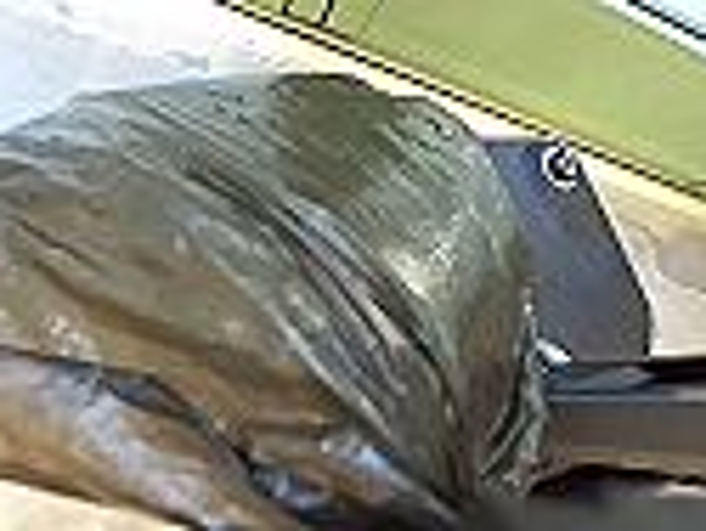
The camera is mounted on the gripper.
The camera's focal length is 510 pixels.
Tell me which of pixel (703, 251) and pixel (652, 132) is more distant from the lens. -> pixel (703, 251)
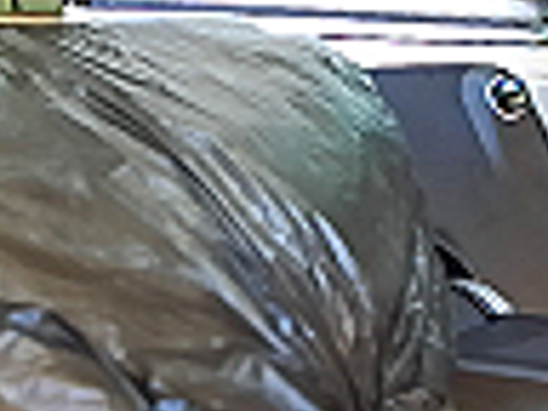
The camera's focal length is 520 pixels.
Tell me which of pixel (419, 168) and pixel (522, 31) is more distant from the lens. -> pixel (522, 31)
